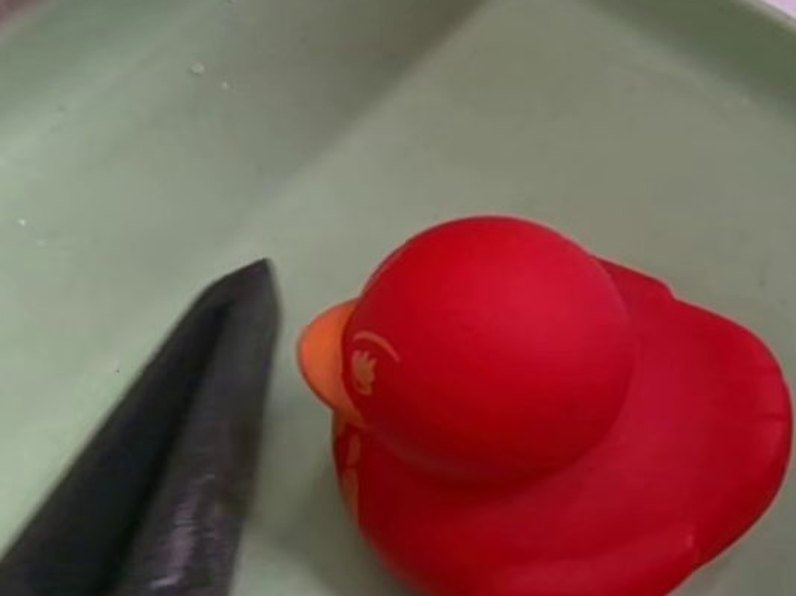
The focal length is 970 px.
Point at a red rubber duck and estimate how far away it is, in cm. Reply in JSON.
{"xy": [564, 409], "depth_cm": 8.6}
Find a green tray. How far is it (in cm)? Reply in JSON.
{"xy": [377, 51], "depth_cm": 15.7}
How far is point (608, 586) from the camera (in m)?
0.098
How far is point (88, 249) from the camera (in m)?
0.132
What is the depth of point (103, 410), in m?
0.121
